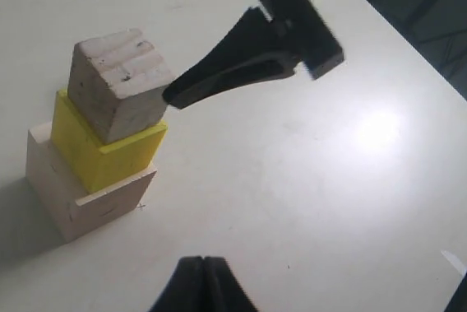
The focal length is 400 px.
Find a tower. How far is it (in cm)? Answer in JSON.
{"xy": [96, 140], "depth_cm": 27.9}
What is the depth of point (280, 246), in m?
0.461
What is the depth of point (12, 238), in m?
0.358
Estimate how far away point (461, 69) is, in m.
1.946
